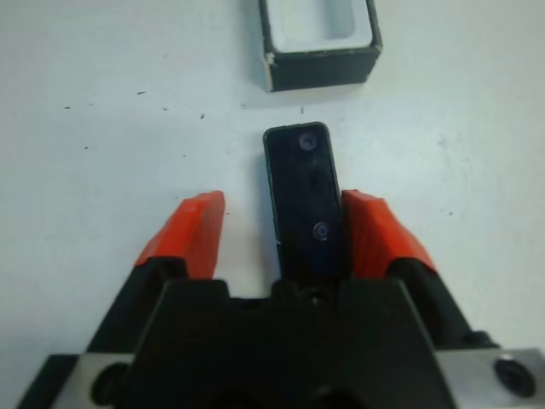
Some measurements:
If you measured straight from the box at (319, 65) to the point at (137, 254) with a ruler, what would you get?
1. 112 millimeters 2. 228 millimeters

1

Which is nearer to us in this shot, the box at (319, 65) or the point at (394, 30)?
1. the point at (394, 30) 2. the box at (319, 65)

2

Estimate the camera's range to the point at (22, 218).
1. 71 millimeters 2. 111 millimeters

2

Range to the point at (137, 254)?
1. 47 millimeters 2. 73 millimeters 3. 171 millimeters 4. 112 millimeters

4

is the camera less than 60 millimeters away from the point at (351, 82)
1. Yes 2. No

2

